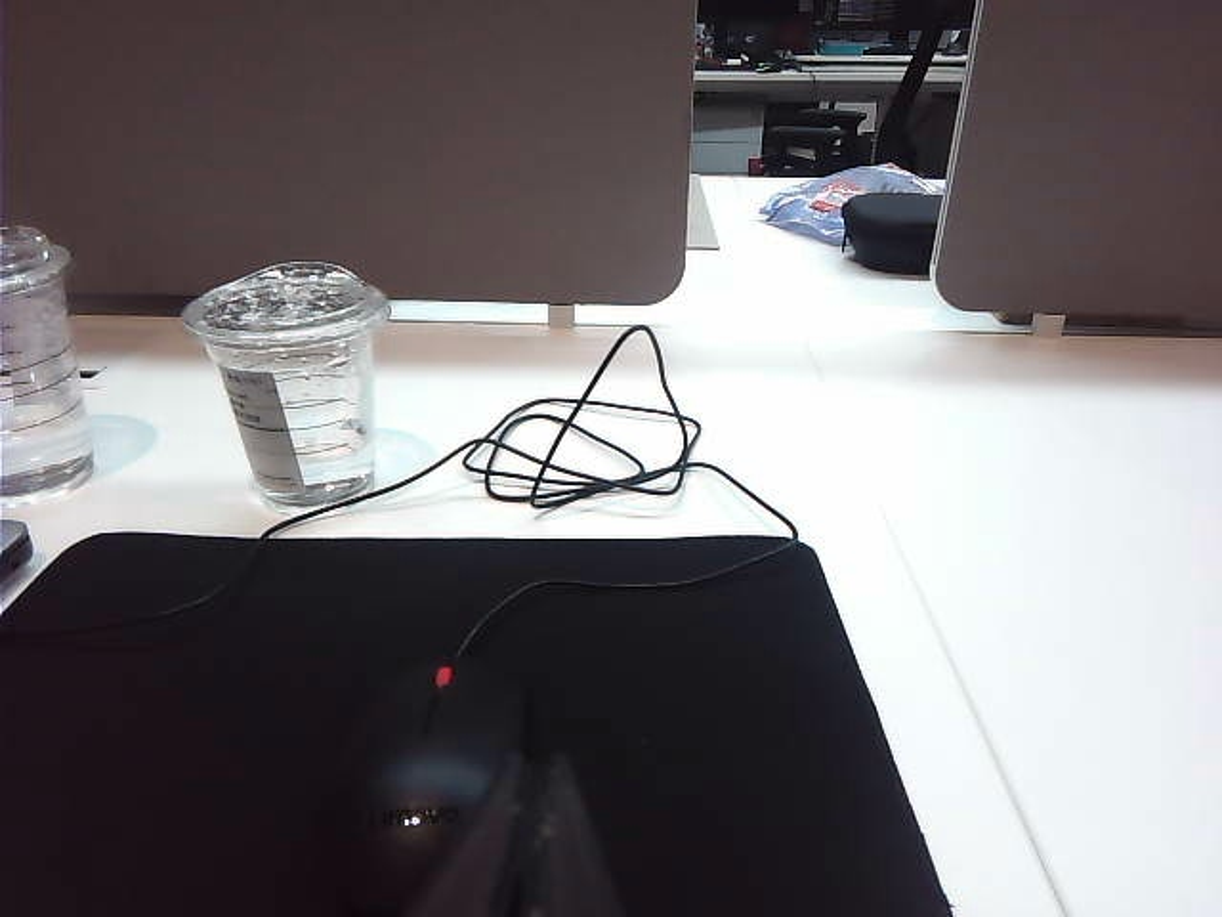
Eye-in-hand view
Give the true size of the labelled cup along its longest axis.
Approximately 5 inches
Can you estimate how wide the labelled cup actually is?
Approximately 3 inches
